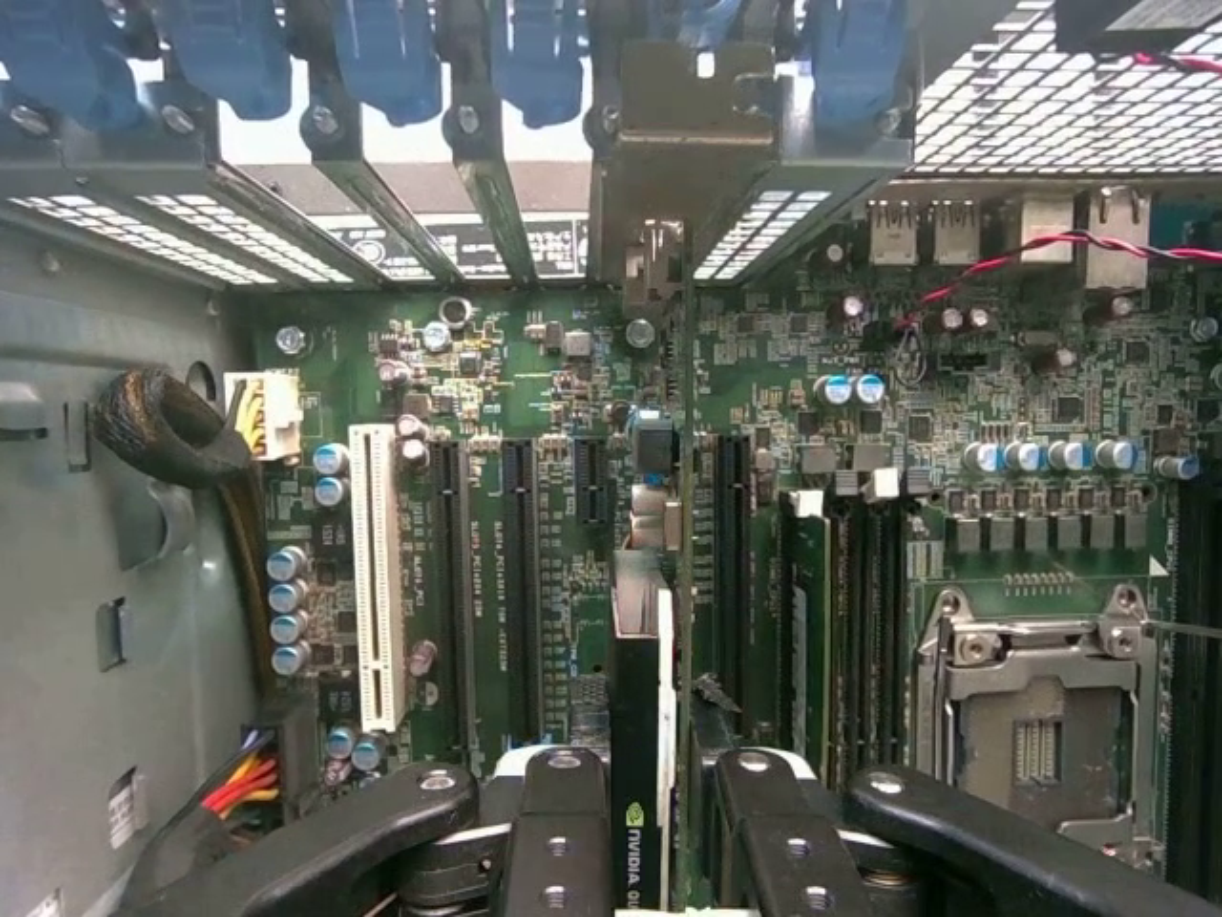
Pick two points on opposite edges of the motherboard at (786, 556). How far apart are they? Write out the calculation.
Physical size ~ 27.3 cm
Edge pixels: (270, 540), (1173, 569)
Size in pixels = sqrt((1173 - 270)**2 + (569 - 540)**2) = 903 px
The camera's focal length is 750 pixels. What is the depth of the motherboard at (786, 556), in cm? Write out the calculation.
Depth = focal length * physical size / size in pixels = 750 * 27.3 / 903 = 22.7 cm
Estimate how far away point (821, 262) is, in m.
0.22
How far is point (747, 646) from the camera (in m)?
0.22
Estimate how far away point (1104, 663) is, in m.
0.23
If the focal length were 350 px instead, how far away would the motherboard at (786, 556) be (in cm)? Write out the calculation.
Depth = focal length * physical size / size in pixels = 350 * 27.3 / 903 = 10.6 cm
